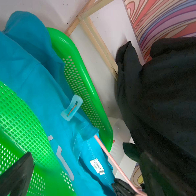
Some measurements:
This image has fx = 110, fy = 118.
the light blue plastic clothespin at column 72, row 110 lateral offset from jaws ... left by 2.0 cm
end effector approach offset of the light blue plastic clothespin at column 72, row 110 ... 8.2 cm
